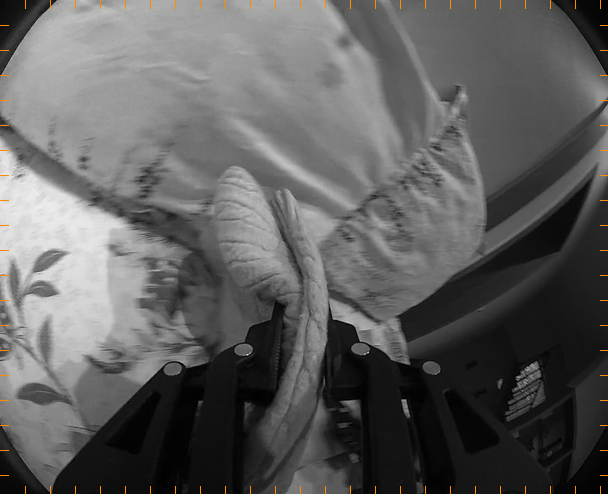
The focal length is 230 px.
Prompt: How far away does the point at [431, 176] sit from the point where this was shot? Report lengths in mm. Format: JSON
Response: {"estimate_mm": 313}

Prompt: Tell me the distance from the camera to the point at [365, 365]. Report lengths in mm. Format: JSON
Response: {"estimate_mm": 69}

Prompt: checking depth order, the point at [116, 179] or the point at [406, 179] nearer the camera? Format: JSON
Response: {"estimate": "point at [116, 179]"}

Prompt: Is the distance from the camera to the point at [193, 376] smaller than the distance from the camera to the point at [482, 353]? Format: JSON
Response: {"estimate": true}

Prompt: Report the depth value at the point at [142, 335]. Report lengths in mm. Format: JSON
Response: {"estimate_mm": 139}

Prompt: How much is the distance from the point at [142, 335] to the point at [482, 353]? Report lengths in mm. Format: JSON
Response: {"estimate_mm": 4020}

